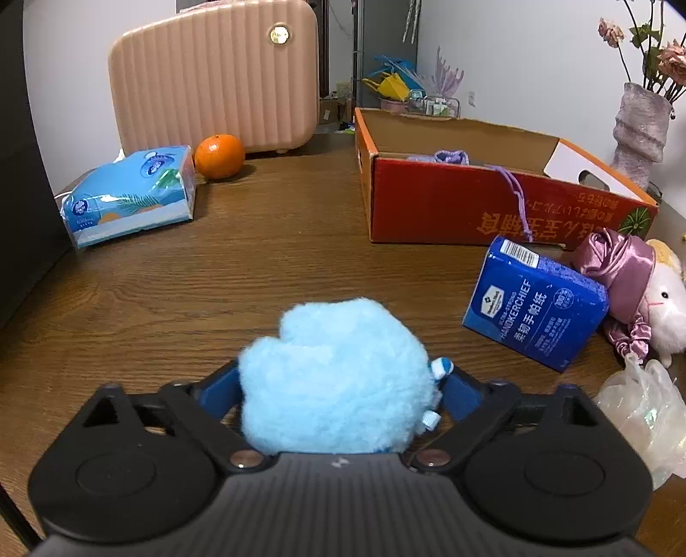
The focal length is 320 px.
At what distance from the camera does the wooden table at (257,266) appear?
a) 22.8 cm
b) 11.1 cm
c) 15.9 cm
Answer:
a
how far away is the blue handkerchief pack at (536,304) from the camera in this shot
a) 62.1 cm
b) 129.2 cm
c) 29.9 cm
d) 14.4 cm
Answer:
d
Say whether the fluffy light-blue plush toy at (335,377) is located less than 5 cm from the camera that shot this.
a) No
b) Yes
Answer:
a
Give me the direct distance from the surface at (261,211) to the purple pouch at (450,157).
a) 17.7 cm
b) 4.1 cm
c) 8.5 cm
d) 2.0 cm
Answer:
a
How far off is the wooden table at (257,266) from the tissue pack at (129,193)?
a) 15.1 cm
b) 39.2 cm
c) 63.1 cm
d) 24.3 cm
Answer:
a
